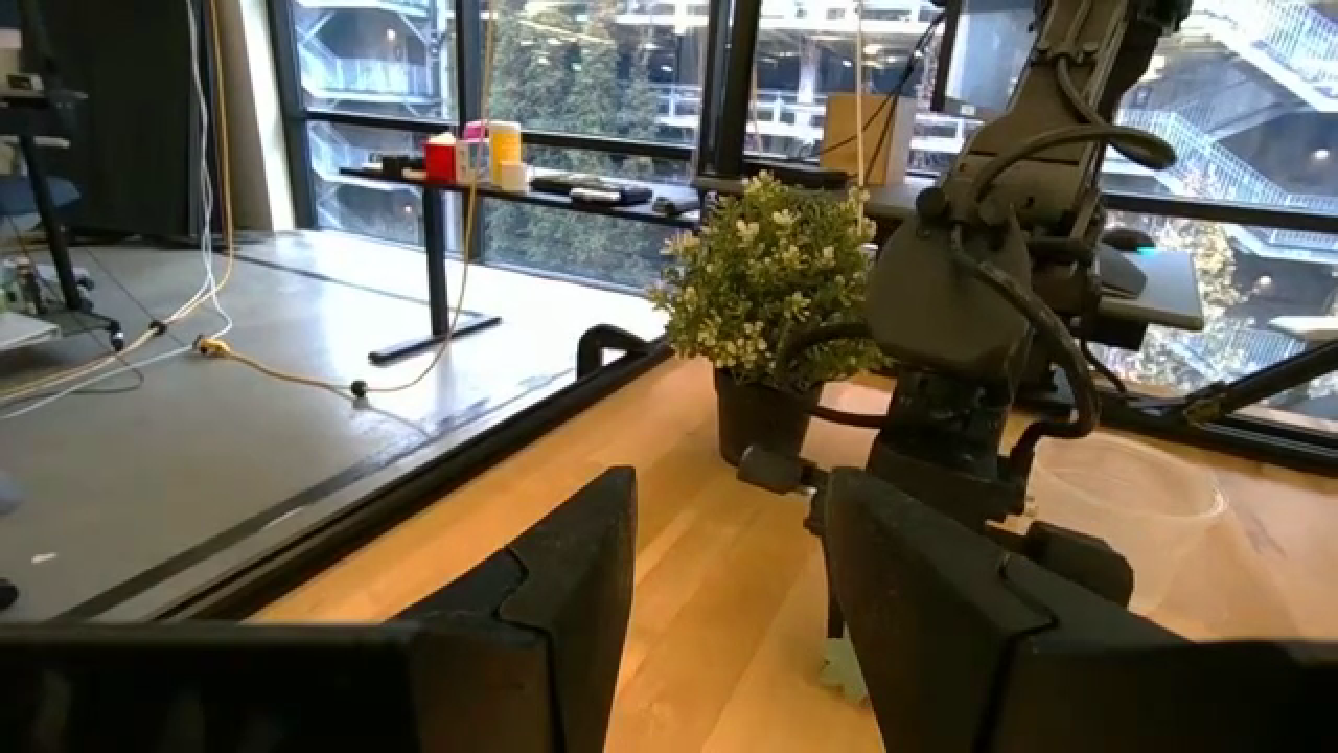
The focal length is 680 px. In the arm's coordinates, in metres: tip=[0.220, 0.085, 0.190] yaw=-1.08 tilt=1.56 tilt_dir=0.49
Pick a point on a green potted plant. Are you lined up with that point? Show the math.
Green potted plant: pixel (764, 279)
Going straight down, the gripper lands: below the image
Gap right in the image ~ 0.049 m
Gap up in the image ~ 0.344 m
Image right, in the arm's axes = (cos(yaw), sin(yaw)) = (cos(-1.08), sin(-1.08)) = (0.471, -0.882)
Image up, in the arm's axes = (-sin(yaw), cos(yaw)) = (0.882, 0.471)
Move = gap right * image right + gap up * image up = 0.049 * (0.471, -0.882) + 0.344 * (0.882, 0.471) = (0.326, 0.119) m
Goal = tip + move = (0.220, 0.085) + (0.326, 0.119) = (0.546, 0.204) m
Length of the move = sqrt(0.326**2 + 0.119**2) = 0.347 m
Lined up (within 0.02 m)? 0.347 >= 0.02, so no
